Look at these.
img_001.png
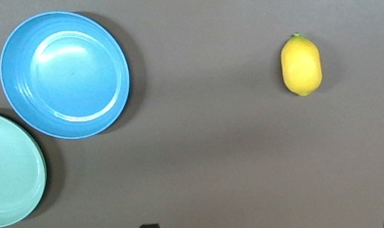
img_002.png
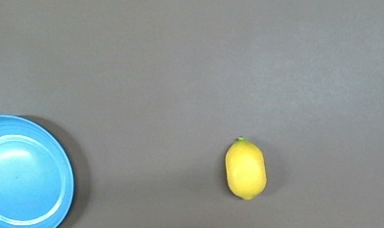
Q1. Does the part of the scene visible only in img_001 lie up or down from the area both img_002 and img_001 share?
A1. down

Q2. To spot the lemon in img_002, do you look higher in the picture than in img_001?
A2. no

